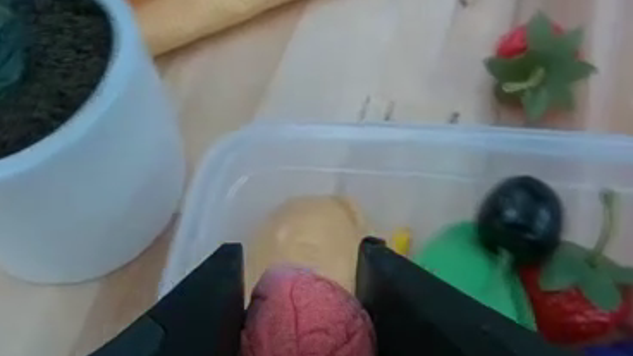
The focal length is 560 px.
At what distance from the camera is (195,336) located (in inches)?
2.65

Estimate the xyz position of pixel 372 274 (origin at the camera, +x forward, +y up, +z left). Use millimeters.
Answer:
(95, -16, -9)

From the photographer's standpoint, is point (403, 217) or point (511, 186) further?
point (403, 217)

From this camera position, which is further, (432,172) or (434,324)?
(432,172)

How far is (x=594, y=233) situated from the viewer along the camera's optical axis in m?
0.179

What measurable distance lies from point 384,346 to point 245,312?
0.023 m

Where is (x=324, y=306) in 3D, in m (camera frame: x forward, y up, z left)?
(0.090, -0.020, -0.001)

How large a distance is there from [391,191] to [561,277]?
0.177 feet

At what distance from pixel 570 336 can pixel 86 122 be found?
0.150 meters

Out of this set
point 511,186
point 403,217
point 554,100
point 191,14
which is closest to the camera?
point 511,186

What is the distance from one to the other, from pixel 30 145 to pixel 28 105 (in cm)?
1.5

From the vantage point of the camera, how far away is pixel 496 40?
26.5cm

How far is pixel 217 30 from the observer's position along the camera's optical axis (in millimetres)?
270

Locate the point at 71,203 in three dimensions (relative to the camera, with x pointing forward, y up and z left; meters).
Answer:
(0.168, -0.008, 0.078)

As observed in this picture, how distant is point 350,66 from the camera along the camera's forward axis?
0.261 metres

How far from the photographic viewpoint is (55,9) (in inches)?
7.31

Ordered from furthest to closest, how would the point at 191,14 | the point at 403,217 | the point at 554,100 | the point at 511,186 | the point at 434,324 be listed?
the point at 191,14 > the point at 554,100 > the point at 403,217 > the point at 511,186 > the point at 434,324

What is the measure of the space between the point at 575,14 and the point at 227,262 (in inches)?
9.45

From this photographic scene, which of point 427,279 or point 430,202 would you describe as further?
point 430,202

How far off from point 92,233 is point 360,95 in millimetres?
130

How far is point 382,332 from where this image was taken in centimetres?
9.1

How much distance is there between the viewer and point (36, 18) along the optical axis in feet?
0.605

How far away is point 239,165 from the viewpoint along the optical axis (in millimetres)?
175
